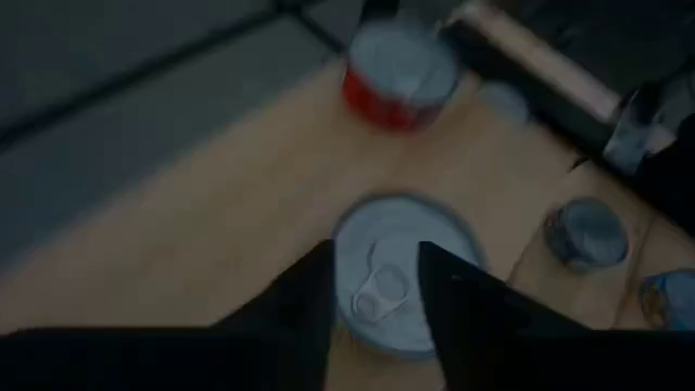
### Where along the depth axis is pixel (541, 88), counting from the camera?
55.2 centimetres

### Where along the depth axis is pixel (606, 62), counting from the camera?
207.4 centimetres

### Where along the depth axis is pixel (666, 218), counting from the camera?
49.1 centimetres

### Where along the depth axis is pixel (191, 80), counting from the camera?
146.4 centimetres

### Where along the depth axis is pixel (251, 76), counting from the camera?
154.8 centimetres

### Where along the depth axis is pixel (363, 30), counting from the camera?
25.2 centimetres

